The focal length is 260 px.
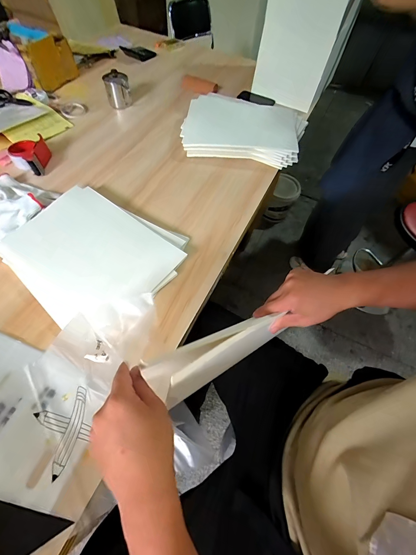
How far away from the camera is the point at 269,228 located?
1.77 meters

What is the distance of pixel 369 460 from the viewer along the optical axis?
28.9 cm

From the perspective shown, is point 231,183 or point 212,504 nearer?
point 212,504

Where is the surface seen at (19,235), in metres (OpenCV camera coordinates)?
(-0.480, -0.108, 0.667)

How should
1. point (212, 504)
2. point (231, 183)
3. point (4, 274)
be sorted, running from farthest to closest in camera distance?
point (231, 183)
point (4, 274)
point (212, 504)

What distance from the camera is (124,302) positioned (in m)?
0.59

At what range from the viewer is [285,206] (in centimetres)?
167.9

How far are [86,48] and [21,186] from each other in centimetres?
102.2

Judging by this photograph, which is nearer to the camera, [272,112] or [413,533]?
[413,533]

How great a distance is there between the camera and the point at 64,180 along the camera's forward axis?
2.727 feet

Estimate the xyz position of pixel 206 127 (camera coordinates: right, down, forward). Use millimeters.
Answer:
(-6, -603, 1057)

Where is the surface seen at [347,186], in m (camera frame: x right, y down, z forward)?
(0.620, -0.406, 1.165)

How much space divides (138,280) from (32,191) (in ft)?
1.44

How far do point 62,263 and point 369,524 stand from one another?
0.70 metres

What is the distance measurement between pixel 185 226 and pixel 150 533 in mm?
732

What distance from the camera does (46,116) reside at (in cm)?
90.5

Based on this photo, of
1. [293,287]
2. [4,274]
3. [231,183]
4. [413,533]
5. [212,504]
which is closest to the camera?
[413,533]

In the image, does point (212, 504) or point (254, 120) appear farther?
point (254, 120)

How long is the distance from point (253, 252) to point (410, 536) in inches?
61.12

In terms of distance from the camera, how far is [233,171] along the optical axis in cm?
87.0

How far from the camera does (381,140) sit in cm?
99.1

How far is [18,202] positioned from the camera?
683mm

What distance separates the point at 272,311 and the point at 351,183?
101.9 cm
